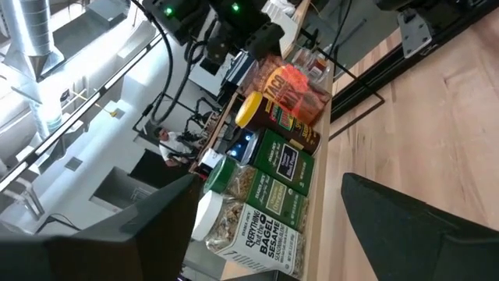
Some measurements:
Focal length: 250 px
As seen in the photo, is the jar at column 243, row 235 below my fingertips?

Yes.

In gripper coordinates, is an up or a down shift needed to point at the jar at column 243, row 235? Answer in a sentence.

For pointing at the jar at column 243, row 235, the required vertical shift in the gripper's frame is down.

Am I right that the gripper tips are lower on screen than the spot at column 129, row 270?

No.

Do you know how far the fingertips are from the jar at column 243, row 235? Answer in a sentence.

The jar at column 243, row 235 is located 4.8 in from the end effector's fingertips.

